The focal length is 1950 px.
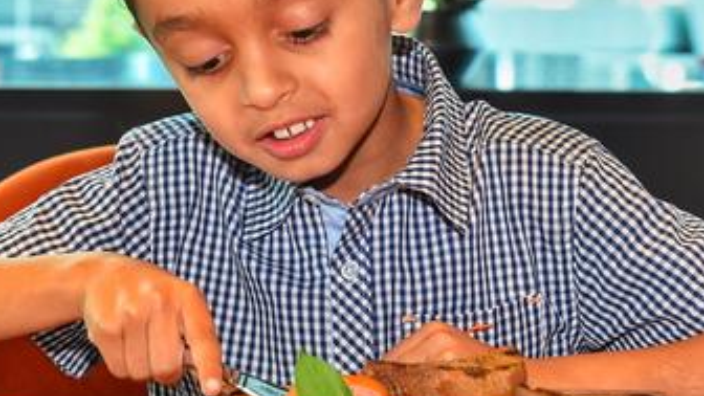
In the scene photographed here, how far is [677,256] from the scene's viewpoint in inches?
67.6

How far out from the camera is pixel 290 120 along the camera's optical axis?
1.55 m

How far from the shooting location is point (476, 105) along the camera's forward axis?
1.93m

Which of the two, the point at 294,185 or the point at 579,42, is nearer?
the point at 294,185

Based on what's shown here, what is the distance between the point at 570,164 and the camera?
5.97ft

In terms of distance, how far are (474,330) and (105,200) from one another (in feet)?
1.23

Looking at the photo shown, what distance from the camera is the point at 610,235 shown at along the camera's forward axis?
1776 millimetres

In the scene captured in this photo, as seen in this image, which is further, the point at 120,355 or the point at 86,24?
the point at 86,24

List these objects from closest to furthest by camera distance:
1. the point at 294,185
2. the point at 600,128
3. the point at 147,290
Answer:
the point at 147,290 → the point at 294,185 → the point at 600,128

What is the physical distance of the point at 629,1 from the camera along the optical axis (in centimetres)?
385

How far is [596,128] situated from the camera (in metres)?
3.55

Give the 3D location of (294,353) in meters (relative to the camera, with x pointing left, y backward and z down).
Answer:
(0.05, -1.80, 0.14)

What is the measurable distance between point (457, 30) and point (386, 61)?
5.41 ft

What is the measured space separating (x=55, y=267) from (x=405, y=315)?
364 millimetres

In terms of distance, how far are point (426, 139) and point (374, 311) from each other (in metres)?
0.17

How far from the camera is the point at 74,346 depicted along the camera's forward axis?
1.75 meters

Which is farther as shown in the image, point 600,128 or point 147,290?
point 600,128

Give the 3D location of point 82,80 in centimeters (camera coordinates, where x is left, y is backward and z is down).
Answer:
(51, -371, -22)

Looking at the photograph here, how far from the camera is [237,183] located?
6.11 feet

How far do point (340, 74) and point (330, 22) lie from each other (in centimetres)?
4

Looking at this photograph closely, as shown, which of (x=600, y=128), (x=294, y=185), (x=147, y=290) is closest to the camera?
(x=147, y=290)

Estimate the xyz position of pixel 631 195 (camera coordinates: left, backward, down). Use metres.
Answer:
(-0.26, -1.79, 0.00)

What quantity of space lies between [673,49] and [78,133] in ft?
3.87
